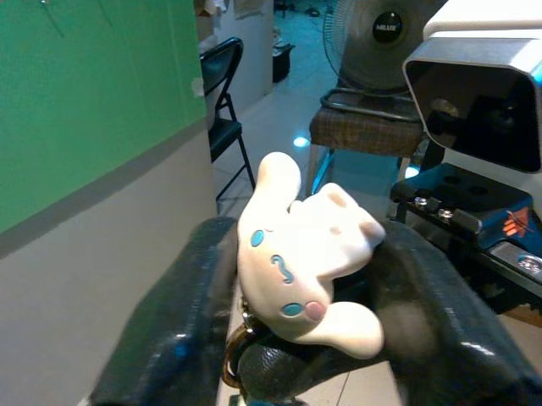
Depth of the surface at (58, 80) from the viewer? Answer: 509 millimeters.
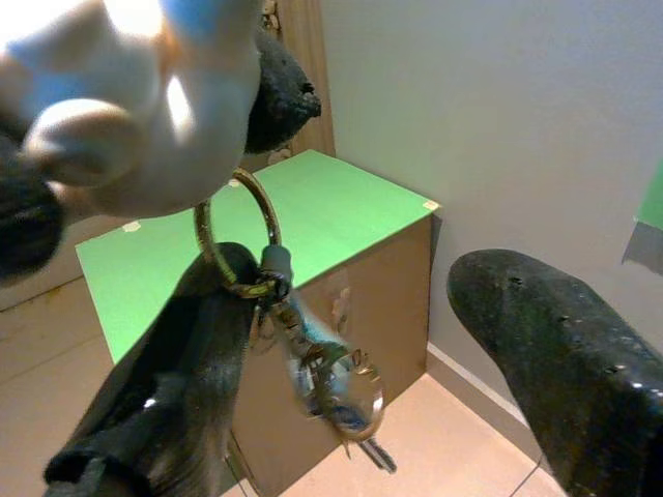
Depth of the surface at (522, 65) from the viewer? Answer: 555 millimeters.
